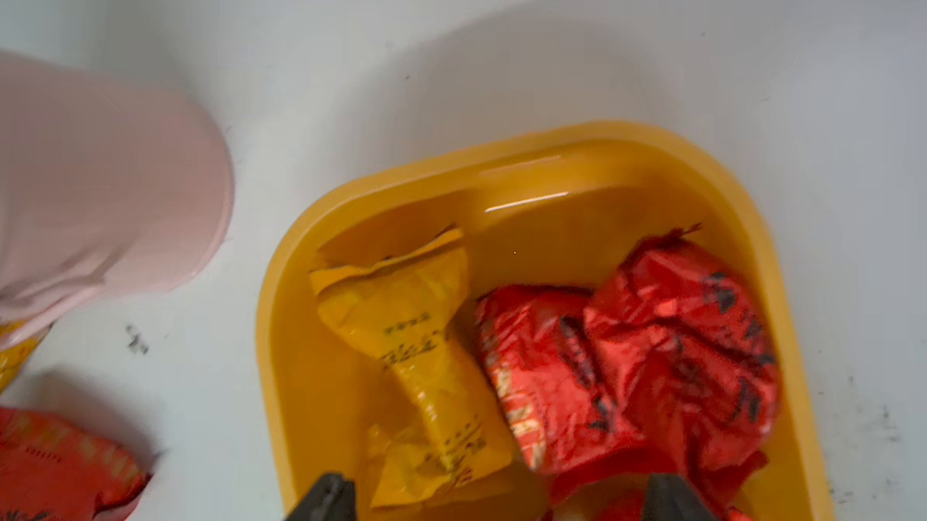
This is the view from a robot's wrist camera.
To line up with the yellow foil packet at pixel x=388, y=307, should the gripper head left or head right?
Left.
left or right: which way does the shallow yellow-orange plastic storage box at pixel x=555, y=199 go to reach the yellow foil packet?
Left.
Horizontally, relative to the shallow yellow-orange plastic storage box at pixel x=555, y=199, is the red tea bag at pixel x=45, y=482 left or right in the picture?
Left.
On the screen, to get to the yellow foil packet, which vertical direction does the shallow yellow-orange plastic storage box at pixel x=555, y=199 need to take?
Down.
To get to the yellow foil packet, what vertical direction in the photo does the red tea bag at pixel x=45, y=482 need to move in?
Up.
